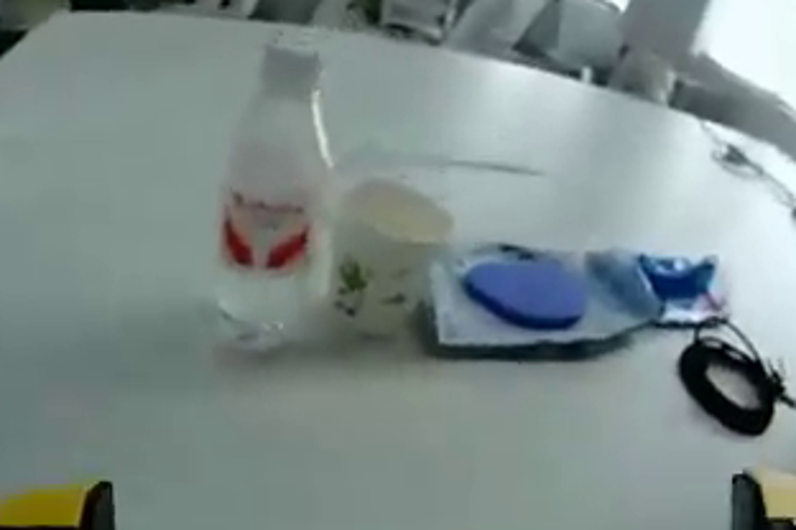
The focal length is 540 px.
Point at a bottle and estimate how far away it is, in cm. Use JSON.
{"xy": [271, 212], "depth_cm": 25.8}
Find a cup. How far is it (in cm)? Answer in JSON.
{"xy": [391, 233], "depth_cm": 32.6}
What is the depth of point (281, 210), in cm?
26.0
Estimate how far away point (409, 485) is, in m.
0.26
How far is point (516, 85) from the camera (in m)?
1.07
